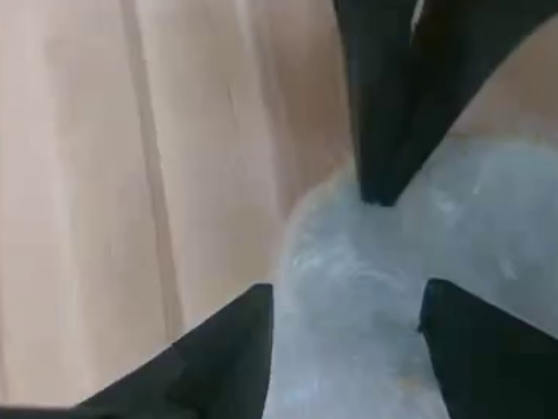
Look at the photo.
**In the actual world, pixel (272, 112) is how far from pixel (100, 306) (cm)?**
11.7 centimetres.

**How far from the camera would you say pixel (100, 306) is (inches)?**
8.9 inches.

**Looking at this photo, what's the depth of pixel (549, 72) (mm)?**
221 millimetres.

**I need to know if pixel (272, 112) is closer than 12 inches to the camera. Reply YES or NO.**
YES.

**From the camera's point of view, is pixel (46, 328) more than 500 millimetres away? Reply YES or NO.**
NO.

